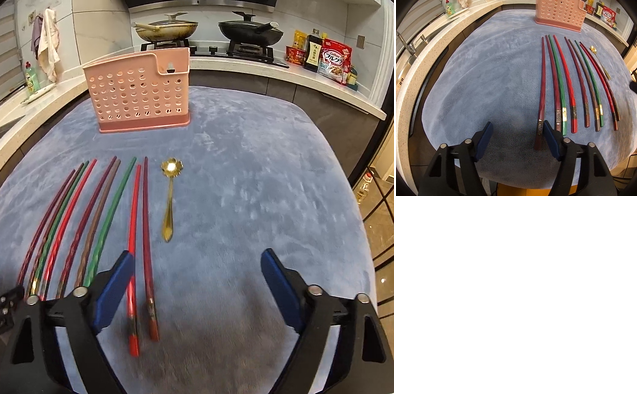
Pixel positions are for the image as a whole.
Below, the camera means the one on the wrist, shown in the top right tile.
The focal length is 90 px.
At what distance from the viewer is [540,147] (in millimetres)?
105

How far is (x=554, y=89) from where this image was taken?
133 millimetres

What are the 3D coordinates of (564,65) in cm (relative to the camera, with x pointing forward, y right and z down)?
(15.1, 9.0, -6.2)

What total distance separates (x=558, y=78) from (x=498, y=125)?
4.66 inches

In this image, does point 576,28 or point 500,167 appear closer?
point 500,167

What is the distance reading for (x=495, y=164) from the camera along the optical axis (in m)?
0.097

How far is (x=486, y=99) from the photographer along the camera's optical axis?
134 millimetres

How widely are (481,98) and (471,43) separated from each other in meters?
0.177

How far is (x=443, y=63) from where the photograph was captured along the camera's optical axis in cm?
20.2

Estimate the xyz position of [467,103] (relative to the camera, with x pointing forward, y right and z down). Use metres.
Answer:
(0.133, -0.079, 0.009)

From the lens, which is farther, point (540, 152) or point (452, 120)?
point (452, 120)

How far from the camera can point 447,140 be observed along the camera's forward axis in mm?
109

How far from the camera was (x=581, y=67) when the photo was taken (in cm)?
15.3

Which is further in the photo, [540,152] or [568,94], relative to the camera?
[568,94]

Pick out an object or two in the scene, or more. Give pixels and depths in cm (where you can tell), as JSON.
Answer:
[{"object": "gold spoon", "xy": [596, 55]}, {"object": "pink perforated utensil holder", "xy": [560, 15]}, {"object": "blue cloth", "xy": [486, 75], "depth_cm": 15.0}]

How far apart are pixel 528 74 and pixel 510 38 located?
122 millimetres

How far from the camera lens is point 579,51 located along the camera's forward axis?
0.175 m

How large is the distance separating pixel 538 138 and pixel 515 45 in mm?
183
